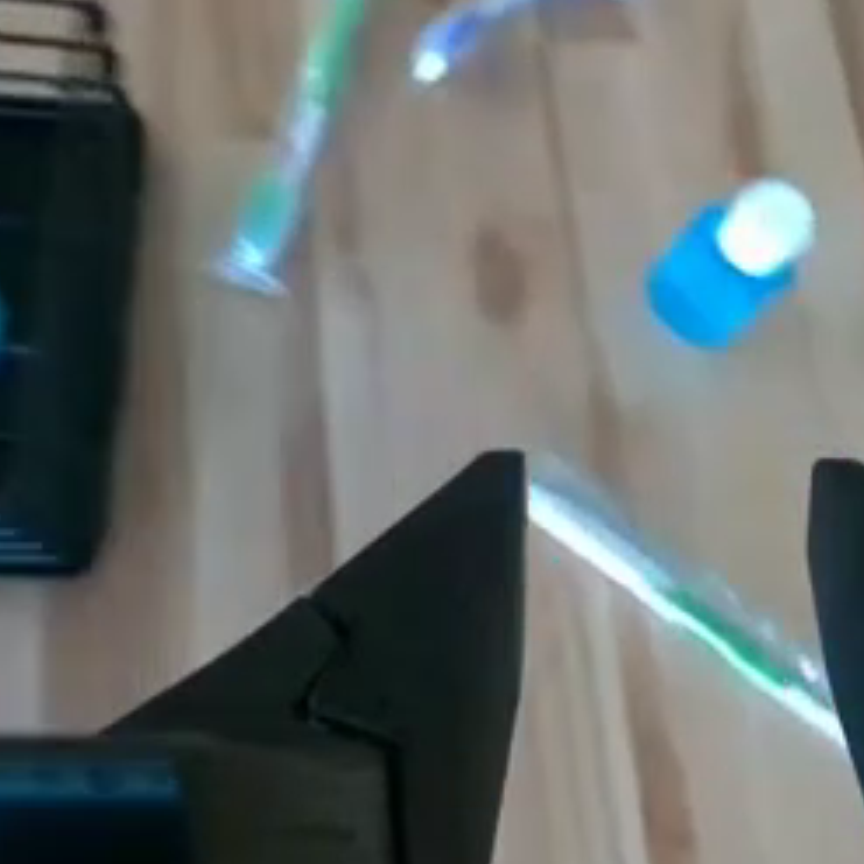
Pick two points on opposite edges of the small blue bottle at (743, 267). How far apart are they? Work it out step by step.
Physical size ≈ 3.7 cm
Edge pixels: (694, 218), (775, 300)
Size in pixels = √((775 - 694)² + (300 - 218)²) = 115 px
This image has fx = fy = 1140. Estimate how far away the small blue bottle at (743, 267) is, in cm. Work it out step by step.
Distance from the camera = focal length · physical size / size in pixels = 1140 · 3.7 / 115 = 36.7 cm
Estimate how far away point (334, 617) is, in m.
0.07
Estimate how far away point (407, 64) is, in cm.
42.7
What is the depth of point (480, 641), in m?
0.08
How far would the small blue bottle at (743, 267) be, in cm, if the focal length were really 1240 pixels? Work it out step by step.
Distance from the camera = focal length · physical size / size in pixels = 1240 · 3.7 / 115 = 39.9 cm
